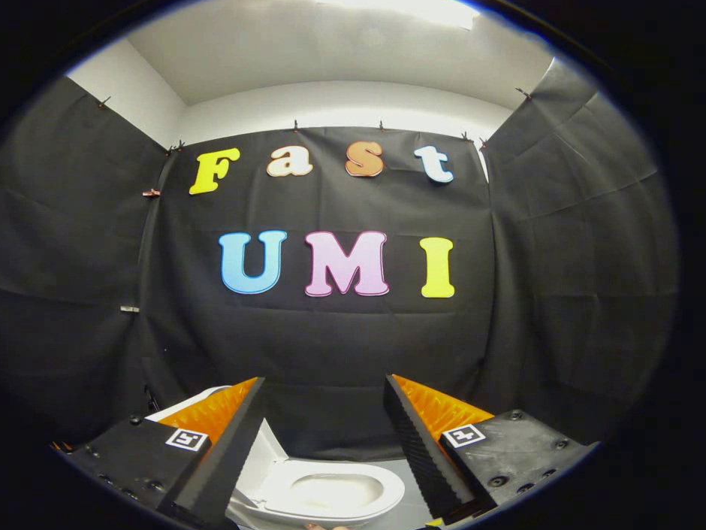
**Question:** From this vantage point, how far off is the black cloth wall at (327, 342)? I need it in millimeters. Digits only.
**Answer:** 968

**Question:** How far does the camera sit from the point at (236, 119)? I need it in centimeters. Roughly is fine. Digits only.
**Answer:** 148

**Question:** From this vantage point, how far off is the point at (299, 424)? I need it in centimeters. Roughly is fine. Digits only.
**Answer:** 87

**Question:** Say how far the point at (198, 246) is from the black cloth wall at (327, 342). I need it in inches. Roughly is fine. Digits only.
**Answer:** 34

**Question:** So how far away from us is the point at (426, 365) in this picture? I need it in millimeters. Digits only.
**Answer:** 962

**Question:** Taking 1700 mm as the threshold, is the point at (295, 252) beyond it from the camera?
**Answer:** no

